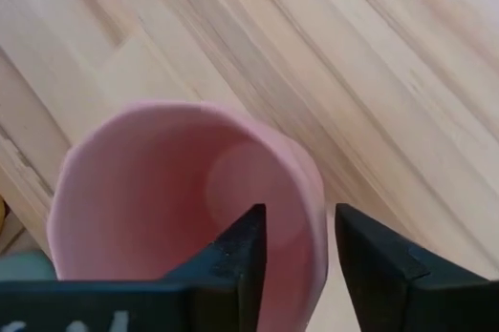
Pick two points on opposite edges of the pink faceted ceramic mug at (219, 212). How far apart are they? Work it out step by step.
Actual size ~ 8.1 cm
Edges: (63, 172), (325, 240)
Size in pixels = sqrt((325 - 63)**2 + (240 - 172)**2) = 271 px
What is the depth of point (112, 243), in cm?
11.6
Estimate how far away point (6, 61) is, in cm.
22.3
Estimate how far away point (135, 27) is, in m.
0.20
